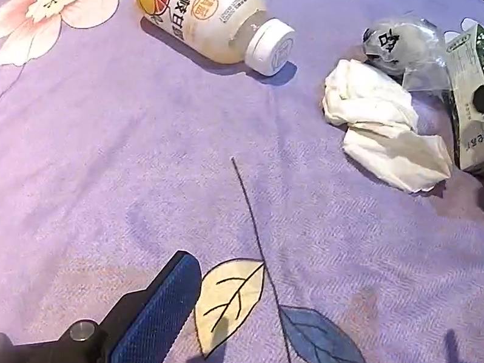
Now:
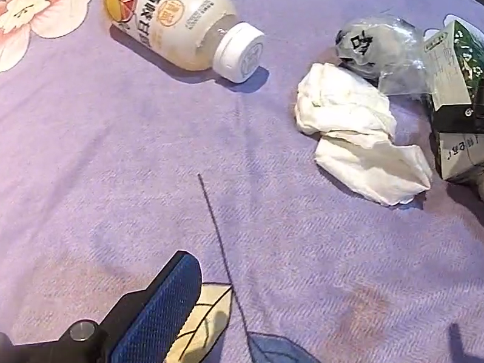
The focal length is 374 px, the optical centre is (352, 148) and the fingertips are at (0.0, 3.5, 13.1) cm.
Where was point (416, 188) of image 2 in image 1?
[437, 176]
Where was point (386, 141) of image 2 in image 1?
[409, 132]
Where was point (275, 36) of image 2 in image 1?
[302, 33]
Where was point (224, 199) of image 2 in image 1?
[257, 182]
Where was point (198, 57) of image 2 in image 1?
[230, 51]
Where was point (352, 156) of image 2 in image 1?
[378, 146]
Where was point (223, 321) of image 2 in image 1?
[255, 295]
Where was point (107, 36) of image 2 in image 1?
[138, 28]
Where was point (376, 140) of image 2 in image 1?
[400, 131]
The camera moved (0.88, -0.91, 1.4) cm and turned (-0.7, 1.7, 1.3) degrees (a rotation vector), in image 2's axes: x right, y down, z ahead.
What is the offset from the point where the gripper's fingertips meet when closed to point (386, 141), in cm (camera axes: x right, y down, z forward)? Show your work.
Match in image 1: (409, 132)
Lens distortion: small
With the camera's turn undone = (409, 132) rotated by (0.7, -1.7, -1.3) degrees = (397, 126)
Disparity in y = 126 − 141 = -15 px
Pixels from centre = 126 − 148 = -22 px
Depth = (focal length × move down − pixels from centre × move ahead) / disparity = (374 × (-0.91) − (-22) × 1.4) / (-15) = (-340.34 − (-30.8)) / (-15) = -309.54 / (-15) = 20.6 cm
Right of the camera = (x − centre x) × depth / focal length = (386 − 352) × 20.6 / 374 = 1.9 cm
Down from the camera = (y − centre y) × depth / focal length = (141 − 148) × 20.6 / 374 = -0.4 cm
Offset = (right, down, depth) − fingertips = (1.9, -0.4, 20.6) − (0.0, 3.5, 13.1) = (1.9, -3.9, 7.5) cm
Between the fingers? no
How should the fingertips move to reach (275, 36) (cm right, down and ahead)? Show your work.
Match in image 1: (302, 33)
Lens distortion: too large to triangulate
Depth by eye ≈ 28.9 cm
Right of the camera ≈ -6.2 cm
Down from the camera ≈ -9.1 cm
Offset = (right, down, depth) − fingertips = (-6.2, -9.1, 28.9) − (0.0, 3.5, 13.1) = (-6.2, -12.6, 15.8) cm
Between the fingers? no
